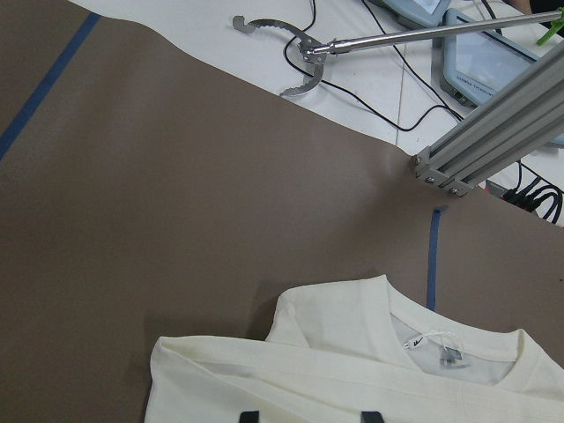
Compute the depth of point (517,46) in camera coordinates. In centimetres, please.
83.4 centimetres.
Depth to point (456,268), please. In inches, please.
17.1 inches.
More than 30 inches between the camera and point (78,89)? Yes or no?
No.
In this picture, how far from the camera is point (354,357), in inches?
13.8 inches.
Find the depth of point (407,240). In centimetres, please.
42.6 centimetres.
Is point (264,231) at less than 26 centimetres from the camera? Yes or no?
No.
